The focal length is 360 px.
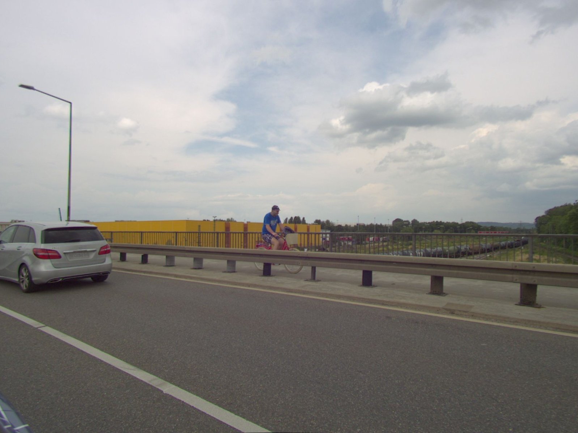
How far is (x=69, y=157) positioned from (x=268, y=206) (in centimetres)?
1677

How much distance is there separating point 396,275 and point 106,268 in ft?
21.0

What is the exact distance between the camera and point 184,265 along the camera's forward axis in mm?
11032

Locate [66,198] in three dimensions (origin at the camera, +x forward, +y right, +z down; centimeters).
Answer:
(2041, -1284, -103)

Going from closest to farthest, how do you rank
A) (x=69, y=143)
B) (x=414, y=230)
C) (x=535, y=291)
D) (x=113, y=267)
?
(x=535, y=291) → (x=113, y=267) → (x=414, y=230) → (x=69, y=143)

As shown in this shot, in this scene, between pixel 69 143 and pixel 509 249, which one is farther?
pixel 69 143

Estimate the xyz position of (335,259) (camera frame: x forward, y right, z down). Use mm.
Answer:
(7347, 939, 856)

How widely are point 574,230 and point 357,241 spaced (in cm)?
478

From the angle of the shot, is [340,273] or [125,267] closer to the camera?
[125,267]

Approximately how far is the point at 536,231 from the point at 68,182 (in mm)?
22383

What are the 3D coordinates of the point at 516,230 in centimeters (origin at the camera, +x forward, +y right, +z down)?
(801, 495, 30)

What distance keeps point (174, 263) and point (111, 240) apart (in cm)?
364

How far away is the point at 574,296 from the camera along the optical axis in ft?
19.5

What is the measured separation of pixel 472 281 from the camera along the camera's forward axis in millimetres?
7346

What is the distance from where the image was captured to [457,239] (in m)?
8.81

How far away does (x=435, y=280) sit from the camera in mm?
7626

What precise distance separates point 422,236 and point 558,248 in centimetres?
273

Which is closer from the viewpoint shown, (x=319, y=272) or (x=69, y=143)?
(x=319, y=272)

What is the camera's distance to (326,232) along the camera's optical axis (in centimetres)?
1088

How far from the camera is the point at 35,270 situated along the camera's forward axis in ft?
23.8

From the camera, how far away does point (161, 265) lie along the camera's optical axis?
11.4 metres

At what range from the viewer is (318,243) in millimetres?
10990

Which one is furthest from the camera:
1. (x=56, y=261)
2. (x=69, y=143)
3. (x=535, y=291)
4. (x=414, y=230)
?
(x=69, y=143)
